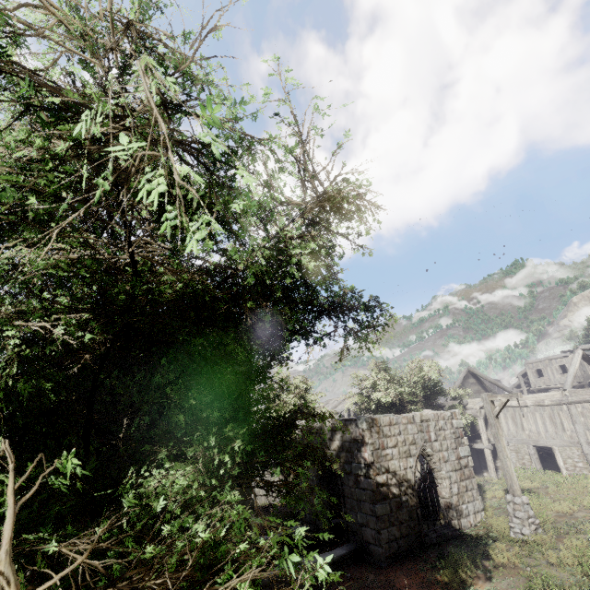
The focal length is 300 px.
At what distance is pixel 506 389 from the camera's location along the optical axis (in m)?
28.0

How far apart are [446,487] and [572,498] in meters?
5.95

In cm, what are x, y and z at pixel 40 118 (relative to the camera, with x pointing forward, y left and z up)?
(170, 147, 102)

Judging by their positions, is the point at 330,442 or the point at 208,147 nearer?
the point at 208,147

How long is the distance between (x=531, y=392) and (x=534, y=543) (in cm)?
3641

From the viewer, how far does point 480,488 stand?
1620cm

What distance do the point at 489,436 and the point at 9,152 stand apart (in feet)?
97.0

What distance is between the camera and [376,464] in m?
11.4

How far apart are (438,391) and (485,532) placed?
35.1ft

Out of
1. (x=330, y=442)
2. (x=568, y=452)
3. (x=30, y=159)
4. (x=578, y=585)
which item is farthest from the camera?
(x=568, y=452)

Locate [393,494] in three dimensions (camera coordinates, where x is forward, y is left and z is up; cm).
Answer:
(1127, -375, -762)

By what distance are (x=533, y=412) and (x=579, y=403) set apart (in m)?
2.81

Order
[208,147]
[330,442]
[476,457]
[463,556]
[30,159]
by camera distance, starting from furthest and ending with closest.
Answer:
[476,457]
[330,442]
[463,556]
[30,159]
[208,147]

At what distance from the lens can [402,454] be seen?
12133 mm

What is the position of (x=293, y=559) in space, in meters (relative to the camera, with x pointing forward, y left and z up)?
(1.71, 0.01, -1.53)

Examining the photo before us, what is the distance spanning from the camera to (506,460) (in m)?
11.1

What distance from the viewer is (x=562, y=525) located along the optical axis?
11.2 metres

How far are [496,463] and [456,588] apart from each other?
18.1m

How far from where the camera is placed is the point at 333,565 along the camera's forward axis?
416 inches

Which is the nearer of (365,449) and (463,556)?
(463,556)

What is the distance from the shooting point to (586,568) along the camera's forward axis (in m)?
7.62

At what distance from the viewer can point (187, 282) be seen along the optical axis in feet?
12.8

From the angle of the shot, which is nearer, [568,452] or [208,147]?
[208,147]
